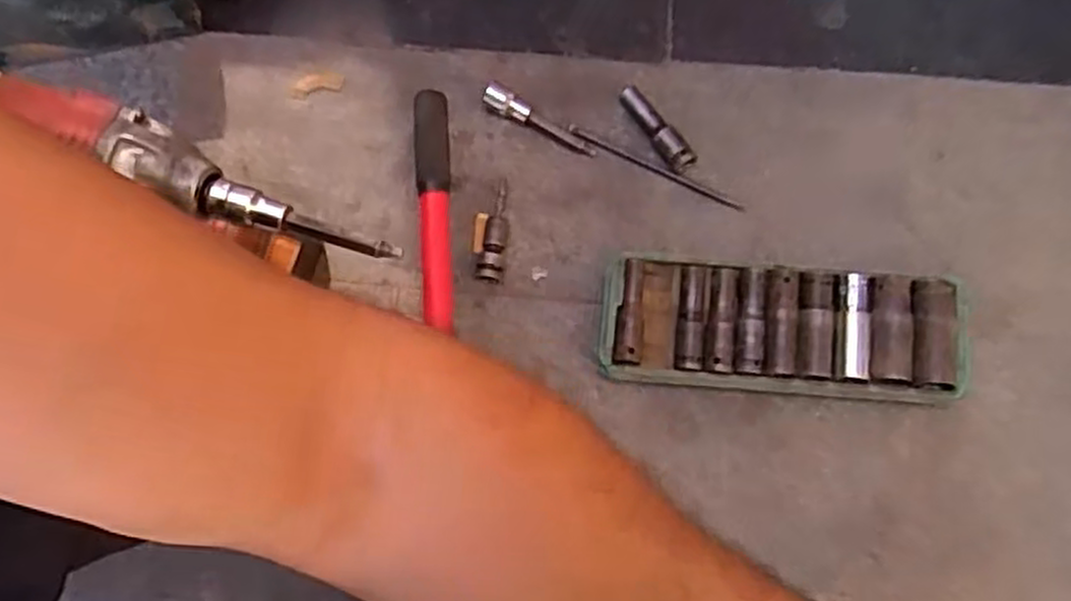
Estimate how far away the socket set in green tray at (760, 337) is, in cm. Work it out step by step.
Opposite edges: (599, 315), (966, 342)
Physical span ≈ 27.5 cm
Span in the image = √((966 - 599)² + (342 - 315)²) = 368 px
Focal length ≈ 810 px
Depth = focal length · physical span / span in the image = 810 · 27.5 / 368 = 60.5 cm
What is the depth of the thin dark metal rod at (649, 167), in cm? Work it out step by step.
Opposite edges: (568, 127), (744, 208)
Physical span ≈ 15.5 cm
Span in the image = √((744 - 568)² + (208 - 127)²) = 194 px
Depth = focal length · physical span / span in the image = 810 · 15.5 / 194 = 64.7 cm
